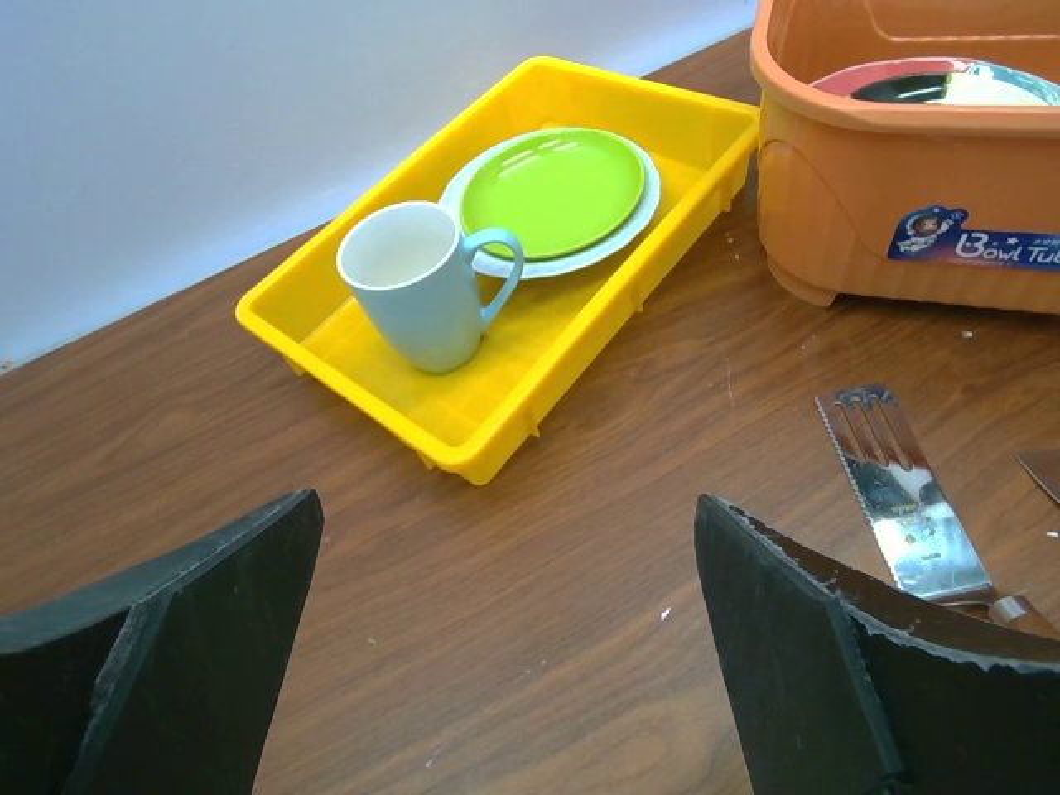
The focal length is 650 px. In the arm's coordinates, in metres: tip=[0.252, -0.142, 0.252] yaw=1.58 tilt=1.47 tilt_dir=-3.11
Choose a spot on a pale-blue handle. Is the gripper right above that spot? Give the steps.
Pale-blue handle: pixel (476, 240)
Spot straight below the gripper: (612, 711)
Gap right in the picture ≈ -0.058 m
Gap up in the picture ≈ 0.263 m
Picture right, in the arm's axes = (cos(yaw), sin(yaw)) = (cos(1.58), sin(1.58)) = (-0.009, 1.000)
Picture up, in the arm's axes = (-sin(yaw), cos(yaw)) = (-1.000, -0.009)
Move = gap right × picture right + gap up × picture up = -0.058 × (-0.009, 1.000) + 0.263 × (-1.000, -0.009) = (-0.262, -0.060) m
Goal = tip + move = (0.252, -0.142) + (-0.262, -0.060) = (-0.010, -0.202) m
Distance to move = √((-0.262)² + (-0.060)²) = 0.269 m
Lined up (within 0.02 m)? 0.269 ≥ 0.02, so no
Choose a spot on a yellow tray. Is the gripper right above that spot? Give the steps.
Yellow tray: pixel (300, 315)
Spot straight below the gripper: (612, 711)
Gap right in the picture ≈ -0.223 m
Gap up in the picture ≈ 0.292 m
Picture right, in the arm's axes = (cos(yaw), sin(yaw)) = (cos(1.58), sin(1.58)) = (-0.009, 1.000)
Picture up, in the arm's axes = (-sin(yaw), cos(yaw)) = (-1.000, -0.009)
Move = gap right × picture right + gap up × picture up = -0.223 × (-0.009, 1.000) + 0.292 × (-1.000, -0.009) = (-0.290, -0.226) m
Goal = tip + move = (0.252, -0.142) + (-0.290, -0.226) = (-0.038, -0.368) m
Distance to move = √((-0.290)² + (-0.226)²) = 0.368 m
Lined up (within 0.02 m)? 0.368 ≥ 0.02, so no
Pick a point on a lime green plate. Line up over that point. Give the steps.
Lime green plate: pixel (560, 189)
Spot straight below the gripper: (612, 711)
Gap right in the picture ≈ -0.009 m
Gap up in the picture ≈ 0.376 m
Picture right, in the arm's axes = (cos(yaw), sin(yaw)) = (cos(1.58), sin(1.58)) = (-0.009, 1.000)
Picture up, in the arm's axes = (-sin(yaw), cos(yaw)) = (-1.000, -0.009)
Move = gap right × picture right + gap up × picture up = -0.009 × (-0.009, 1.000) + 0.376 × (-1.000, -0.009) = (-0.376, -0.012) m
Goal = tip + move = (0.252, -0.142) + (-0.376, -0.012) = (-0.124, -0.154) m
Distance to move = √((-0.376)² + (-0.012)²) = 0.376 m
Already lined up (within 0.02 m)? 0.376 ≥ 0.02, so no
